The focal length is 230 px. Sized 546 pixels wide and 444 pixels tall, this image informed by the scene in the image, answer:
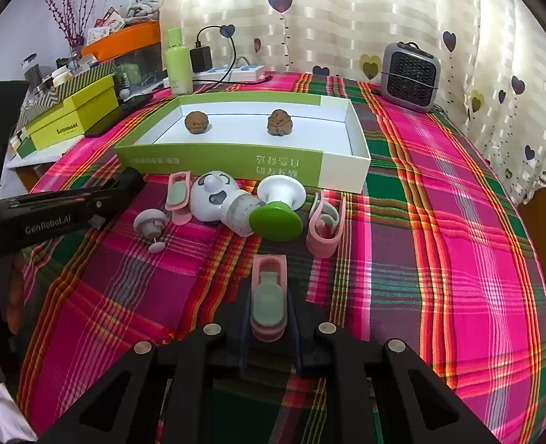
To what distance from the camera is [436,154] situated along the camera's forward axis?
24.0 cm

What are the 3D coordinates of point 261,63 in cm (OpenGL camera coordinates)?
(-2.7, 43.4, -51.3)

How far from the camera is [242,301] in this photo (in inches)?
3.71

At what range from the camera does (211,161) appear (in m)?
0.18

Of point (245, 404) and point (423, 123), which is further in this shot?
point (423, 123)

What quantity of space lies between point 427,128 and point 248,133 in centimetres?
30.2

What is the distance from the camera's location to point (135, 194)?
18.9cm

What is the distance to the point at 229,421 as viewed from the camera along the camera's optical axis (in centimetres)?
7.8

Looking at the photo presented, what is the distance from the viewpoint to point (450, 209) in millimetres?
171

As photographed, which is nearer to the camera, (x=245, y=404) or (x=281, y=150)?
(x=245, y=404)

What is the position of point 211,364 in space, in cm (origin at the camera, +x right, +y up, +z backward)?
(-2.0, -4.7, -6.2)

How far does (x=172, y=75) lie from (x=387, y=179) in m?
0.42

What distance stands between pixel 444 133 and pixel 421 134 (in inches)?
3.25

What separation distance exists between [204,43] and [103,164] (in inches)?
20.76

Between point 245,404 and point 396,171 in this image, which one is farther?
point 396,171

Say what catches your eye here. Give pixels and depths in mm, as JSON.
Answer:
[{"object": "open pink clip", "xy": [325, 234], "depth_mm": 144}, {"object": "small grey knob", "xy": [151, 222], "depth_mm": 141}, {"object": "panda-faced toy", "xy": [212, 199], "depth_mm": 156}]

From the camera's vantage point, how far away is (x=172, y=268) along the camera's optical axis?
0.14 meters

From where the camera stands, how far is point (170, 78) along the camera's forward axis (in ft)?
1.17
